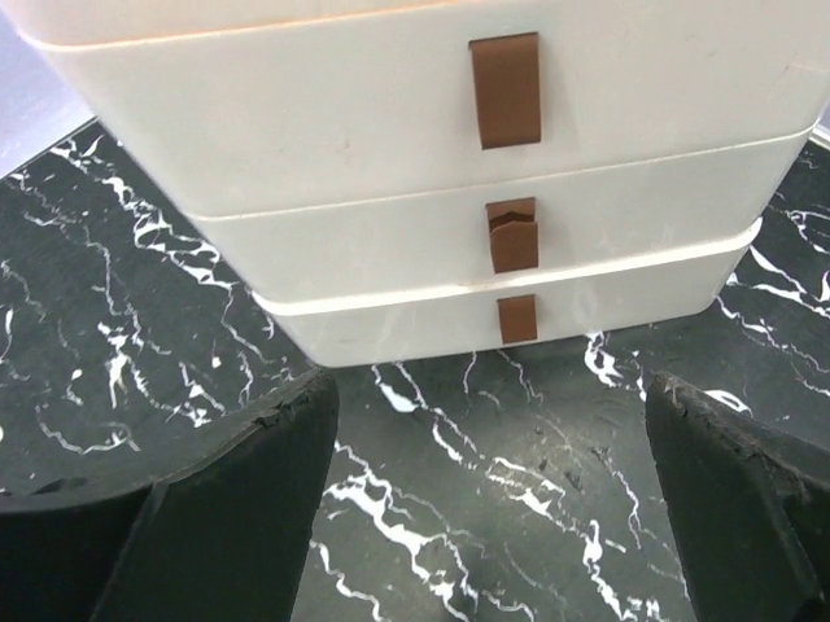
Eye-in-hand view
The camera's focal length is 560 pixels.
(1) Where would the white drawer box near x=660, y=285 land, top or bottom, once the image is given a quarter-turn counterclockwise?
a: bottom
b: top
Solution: b
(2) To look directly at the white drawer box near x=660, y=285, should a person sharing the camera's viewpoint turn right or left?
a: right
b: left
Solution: a
